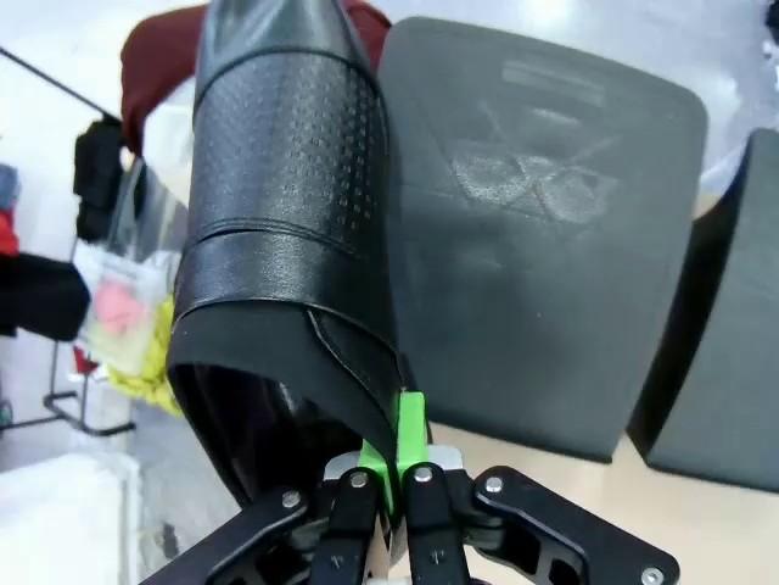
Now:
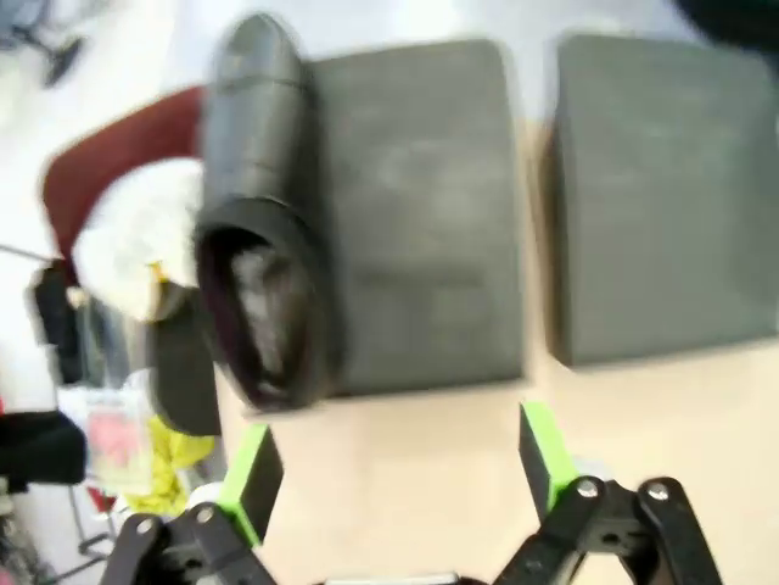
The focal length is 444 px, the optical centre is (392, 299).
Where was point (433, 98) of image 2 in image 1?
[641, 145]
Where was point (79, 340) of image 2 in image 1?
[117, 202]
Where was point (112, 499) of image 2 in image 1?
[94, 364]
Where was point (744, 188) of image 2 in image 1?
out of view
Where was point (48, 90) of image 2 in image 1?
out of view
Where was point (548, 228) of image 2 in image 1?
[668, 307]
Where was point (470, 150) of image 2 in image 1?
[654, 216]
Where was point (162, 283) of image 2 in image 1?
hidden
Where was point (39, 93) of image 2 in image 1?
out of view
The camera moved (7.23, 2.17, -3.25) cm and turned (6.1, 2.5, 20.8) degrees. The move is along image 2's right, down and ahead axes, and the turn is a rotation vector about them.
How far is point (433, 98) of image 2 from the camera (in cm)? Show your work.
Same point in image 1: (641, 145)
Lens distortion: too large to triangulate
Depth by eye ~ 27.1 cm
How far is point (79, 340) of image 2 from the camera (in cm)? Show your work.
Same point in image 1: (117, 202)
Lens distortion: too large to triangulate
Depth by eye ~ 119.9 cm
